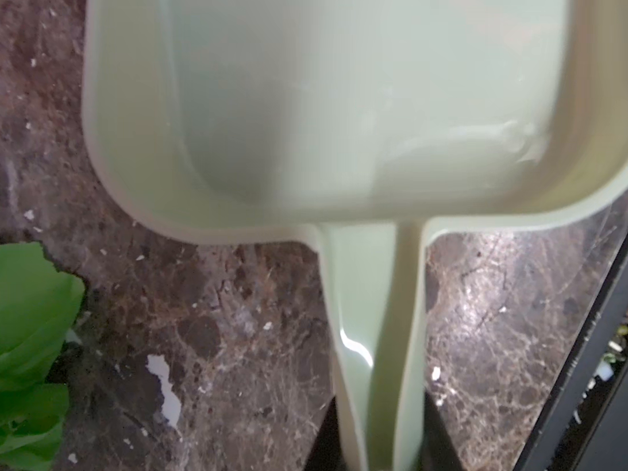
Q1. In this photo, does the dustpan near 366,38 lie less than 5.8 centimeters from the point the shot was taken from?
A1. No.

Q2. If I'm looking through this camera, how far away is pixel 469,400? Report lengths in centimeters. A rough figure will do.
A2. 14 centimeters.

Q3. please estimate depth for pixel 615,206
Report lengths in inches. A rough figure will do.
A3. 4 inches.

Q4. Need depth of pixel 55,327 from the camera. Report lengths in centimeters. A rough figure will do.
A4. 17 centimeters.

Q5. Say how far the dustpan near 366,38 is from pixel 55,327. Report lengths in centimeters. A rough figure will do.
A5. 15 centimeters.

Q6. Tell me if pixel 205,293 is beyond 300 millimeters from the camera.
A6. No.

